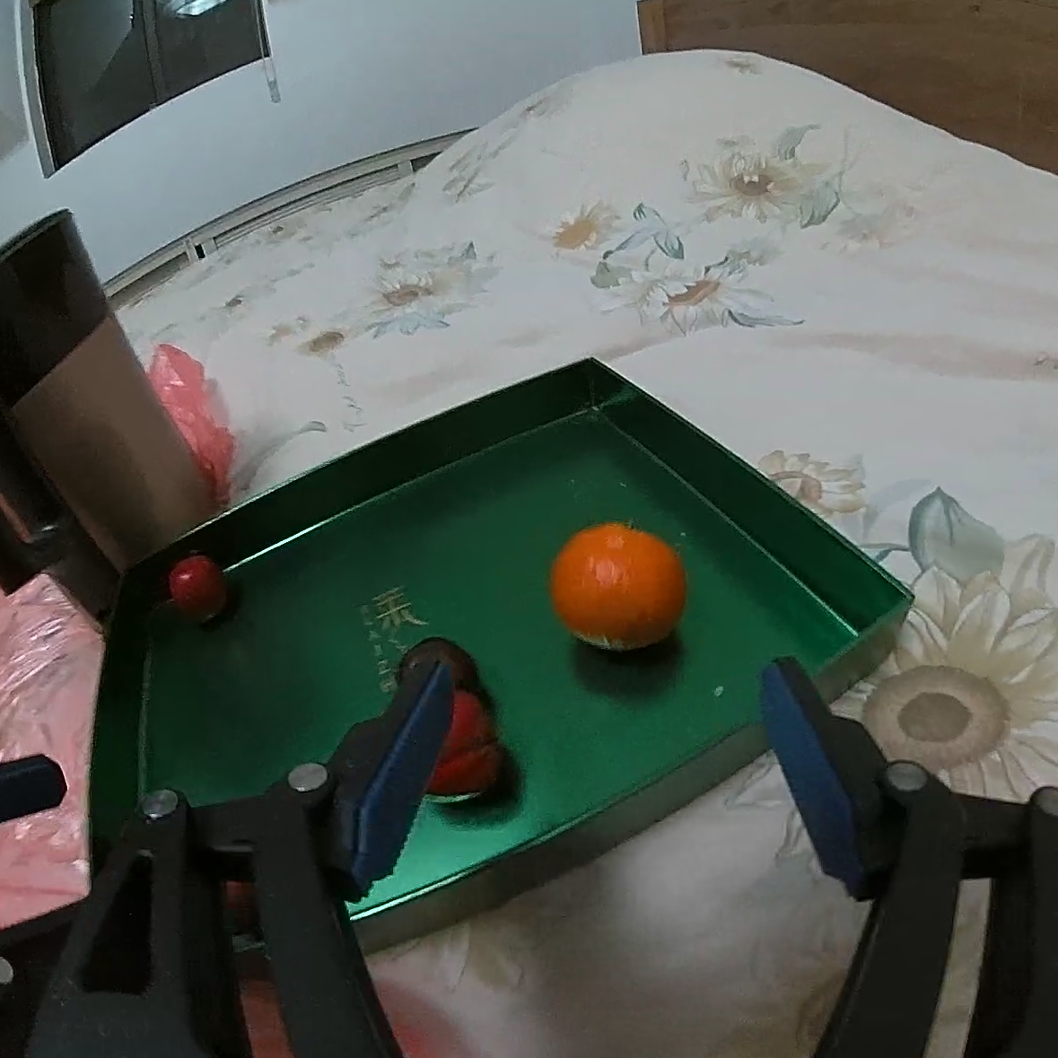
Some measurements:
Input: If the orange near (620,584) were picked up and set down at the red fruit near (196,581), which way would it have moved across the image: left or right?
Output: left
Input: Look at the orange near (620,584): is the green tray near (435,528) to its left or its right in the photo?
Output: left
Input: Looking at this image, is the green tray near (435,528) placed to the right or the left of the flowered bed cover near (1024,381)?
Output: left
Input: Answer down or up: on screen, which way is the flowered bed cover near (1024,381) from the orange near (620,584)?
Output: up
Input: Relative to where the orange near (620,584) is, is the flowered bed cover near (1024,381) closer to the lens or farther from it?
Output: farther
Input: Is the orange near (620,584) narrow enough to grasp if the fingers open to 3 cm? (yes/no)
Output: no
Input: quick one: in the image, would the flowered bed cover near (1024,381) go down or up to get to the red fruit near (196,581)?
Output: down
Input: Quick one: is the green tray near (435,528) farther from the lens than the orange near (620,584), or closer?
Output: farther
